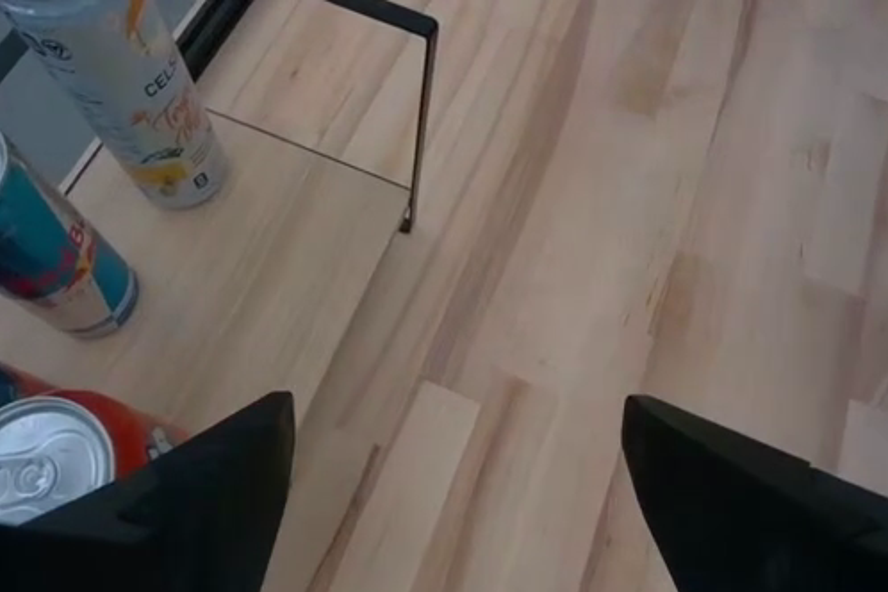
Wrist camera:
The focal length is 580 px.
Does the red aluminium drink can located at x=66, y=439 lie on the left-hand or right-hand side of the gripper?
left
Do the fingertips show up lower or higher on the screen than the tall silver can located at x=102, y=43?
lower
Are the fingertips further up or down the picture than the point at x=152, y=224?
down
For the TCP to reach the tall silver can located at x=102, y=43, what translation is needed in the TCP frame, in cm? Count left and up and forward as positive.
[14.1, 8.4, 16.3]
